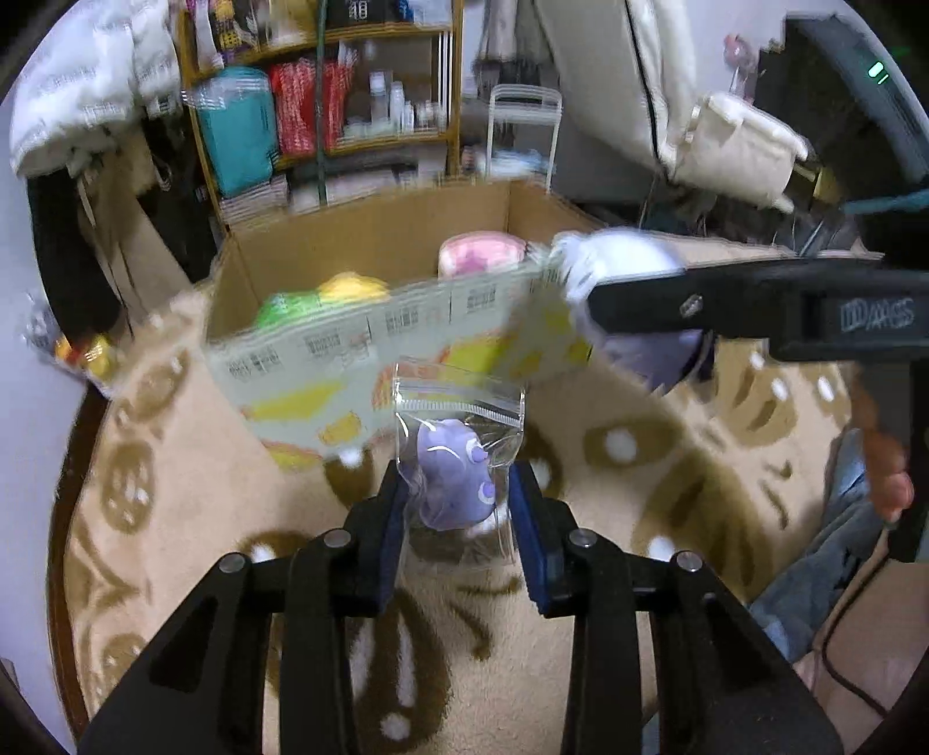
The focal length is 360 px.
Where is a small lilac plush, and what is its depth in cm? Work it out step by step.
Position in the image: (450, 452)
Edge pixels: (453, 418), (458, 527)
Size in pixels = sqrt((458 - 453)**2 + (527 - 418)**2) = 109 px
Actual size ~ 4.3 cm
Distance from the camera = focal length * actual size / size in pixels = 360 * 4.3 / 109 = 14.2 cm
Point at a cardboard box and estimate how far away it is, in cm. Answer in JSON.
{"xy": [308, 384], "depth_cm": 17.6}
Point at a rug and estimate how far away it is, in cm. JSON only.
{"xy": [717, 467], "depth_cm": 24.2}
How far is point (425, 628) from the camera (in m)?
0.18
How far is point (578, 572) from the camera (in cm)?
7.2
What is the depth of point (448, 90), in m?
0.75
